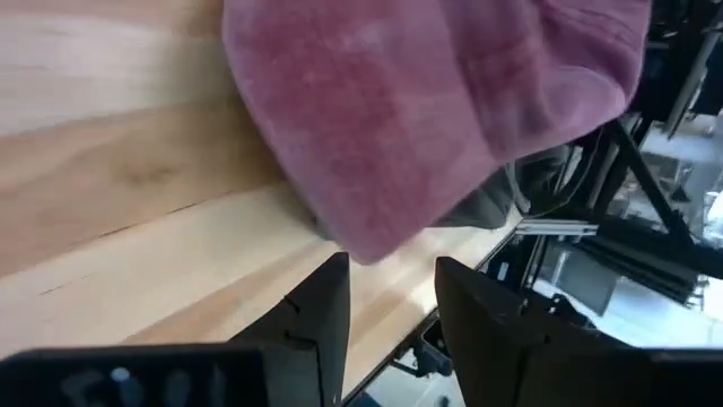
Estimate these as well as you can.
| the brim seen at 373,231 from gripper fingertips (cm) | 8 |
